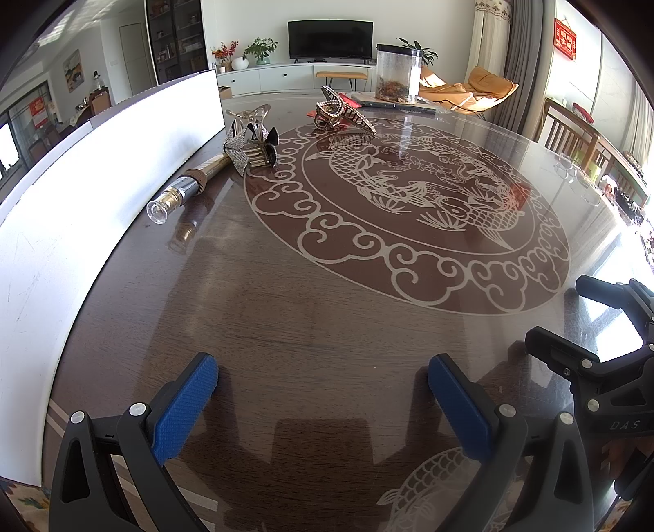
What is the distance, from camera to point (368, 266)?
0.485 feet

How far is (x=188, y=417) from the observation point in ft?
0.241

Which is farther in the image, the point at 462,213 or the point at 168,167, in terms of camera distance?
the point at 168,167

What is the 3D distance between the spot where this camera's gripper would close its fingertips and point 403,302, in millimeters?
52

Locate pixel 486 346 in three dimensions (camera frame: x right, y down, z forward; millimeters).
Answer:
(93, 35, 116)

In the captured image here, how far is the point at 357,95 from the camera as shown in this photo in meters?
0.376

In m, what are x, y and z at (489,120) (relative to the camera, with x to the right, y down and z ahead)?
(1.742, -1.683, 1.731)

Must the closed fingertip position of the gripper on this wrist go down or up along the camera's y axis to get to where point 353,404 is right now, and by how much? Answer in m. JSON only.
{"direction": "down", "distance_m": 0.019}

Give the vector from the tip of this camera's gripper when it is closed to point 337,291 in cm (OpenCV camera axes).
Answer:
(1.0, -3.0, 0.7)

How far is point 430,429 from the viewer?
9.4 cm

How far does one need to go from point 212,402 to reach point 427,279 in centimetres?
13.6

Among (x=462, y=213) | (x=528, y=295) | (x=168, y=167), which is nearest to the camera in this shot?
(x=528, y=295)

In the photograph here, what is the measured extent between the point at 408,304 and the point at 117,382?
175 mm

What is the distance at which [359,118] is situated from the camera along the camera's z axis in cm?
25.8

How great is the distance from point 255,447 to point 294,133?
1.036 ft

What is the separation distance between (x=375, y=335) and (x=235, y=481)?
98mm

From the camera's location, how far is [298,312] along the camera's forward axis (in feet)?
0.429

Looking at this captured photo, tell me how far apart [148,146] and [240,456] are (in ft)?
0.853

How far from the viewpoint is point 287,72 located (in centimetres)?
192.5

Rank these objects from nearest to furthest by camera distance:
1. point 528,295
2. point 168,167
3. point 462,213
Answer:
1. point 528,295
2. point 462,213
3. point 168,167

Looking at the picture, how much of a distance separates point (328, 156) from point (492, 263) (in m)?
0.182

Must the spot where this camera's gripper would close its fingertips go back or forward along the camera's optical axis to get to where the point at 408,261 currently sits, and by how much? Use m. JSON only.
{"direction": "forward", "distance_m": 0.020}

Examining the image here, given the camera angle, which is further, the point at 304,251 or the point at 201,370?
the point at 304,251

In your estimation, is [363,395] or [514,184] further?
[514,184]

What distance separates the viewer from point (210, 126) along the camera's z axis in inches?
10.68

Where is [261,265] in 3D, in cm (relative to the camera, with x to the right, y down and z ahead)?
(-3.5, -1.1, 14.9)

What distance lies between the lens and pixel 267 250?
156 mm
